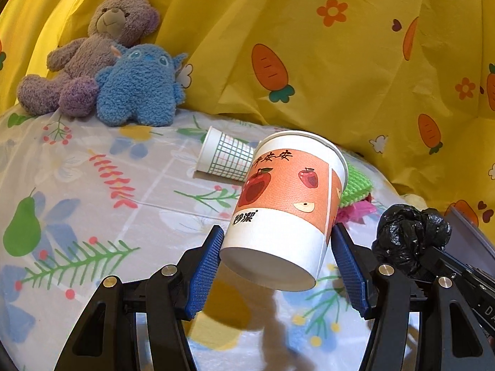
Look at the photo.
Input: What's the camera's distance to the cup @ 277,235 in cm? Format: JSON
Output: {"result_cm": 9.1}
Input: narrower than 9 centimeters, the cup @ 277,235? Format: JSON
Output: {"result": true}
Input: distance camera the floral sheet @ 95,201
In cm, please. Format: JSON
Output: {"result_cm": 17.1}
Input: Give me the range from the camera to the yellow carrot-print cloth @ 423,61. In cm, please. Format: JSON
Output: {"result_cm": 49.4}
